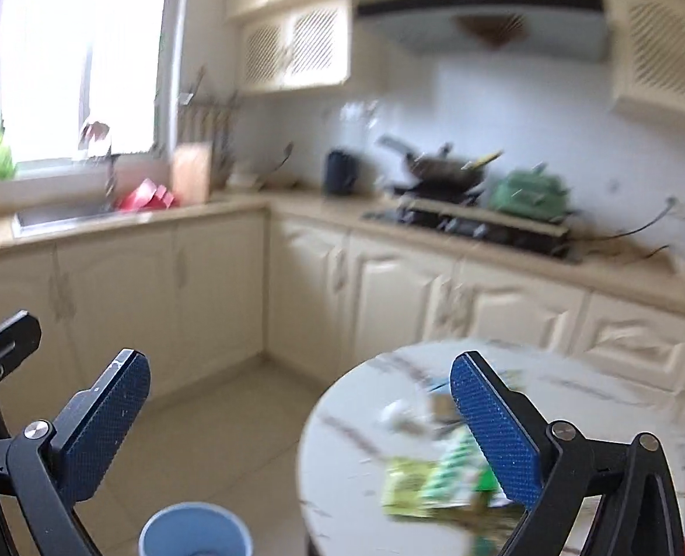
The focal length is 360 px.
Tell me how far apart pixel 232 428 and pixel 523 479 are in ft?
4.591

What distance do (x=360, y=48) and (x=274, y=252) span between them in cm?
101.8

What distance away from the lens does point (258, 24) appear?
1577 mm

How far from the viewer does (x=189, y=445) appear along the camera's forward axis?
1143mm

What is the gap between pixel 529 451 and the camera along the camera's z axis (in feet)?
0.240

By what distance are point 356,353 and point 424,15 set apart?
1.267 meters

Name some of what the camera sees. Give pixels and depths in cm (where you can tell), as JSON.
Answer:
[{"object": "tiled floor", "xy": [214, 434], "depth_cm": 122.3}, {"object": "round marble table", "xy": [360, 434], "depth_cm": 41.3}, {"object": "blue bin", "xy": [196, 553]}]

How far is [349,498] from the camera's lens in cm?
32.0

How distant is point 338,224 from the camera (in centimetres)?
126.4

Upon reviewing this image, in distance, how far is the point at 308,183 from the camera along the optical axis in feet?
6.614

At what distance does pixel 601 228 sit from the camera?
3.957 ft

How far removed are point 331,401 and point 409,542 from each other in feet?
0.763

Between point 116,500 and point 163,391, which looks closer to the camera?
point 116,500

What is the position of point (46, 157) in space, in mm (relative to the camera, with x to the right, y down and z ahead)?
(-1293, -515, 1126)

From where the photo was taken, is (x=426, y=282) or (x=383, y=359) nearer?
(x=383, y=359)

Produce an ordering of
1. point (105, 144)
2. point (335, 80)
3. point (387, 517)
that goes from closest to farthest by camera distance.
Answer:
point (387, 517), point (105, 144), point (335, 80)

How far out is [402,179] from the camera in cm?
169.2

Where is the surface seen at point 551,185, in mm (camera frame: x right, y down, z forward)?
(634, -258, 925)
